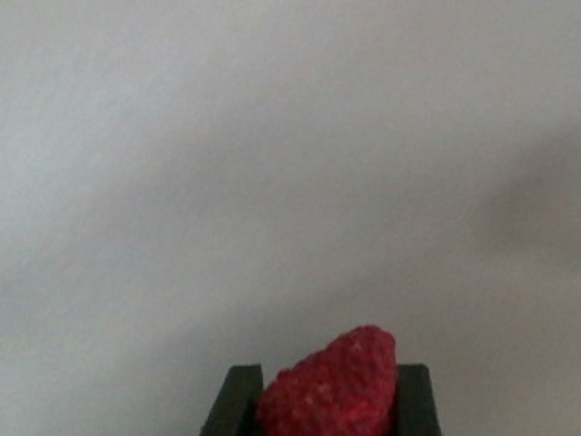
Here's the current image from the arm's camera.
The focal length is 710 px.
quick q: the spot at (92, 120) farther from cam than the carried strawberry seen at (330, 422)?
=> yes
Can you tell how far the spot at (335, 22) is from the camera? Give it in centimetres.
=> 23
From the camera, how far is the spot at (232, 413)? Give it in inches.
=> 6
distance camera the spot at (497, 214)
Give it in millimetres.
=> 236
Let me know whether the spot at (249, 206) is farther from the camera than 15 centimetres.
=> yes
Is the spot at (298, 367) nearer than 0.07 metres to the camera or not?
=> no
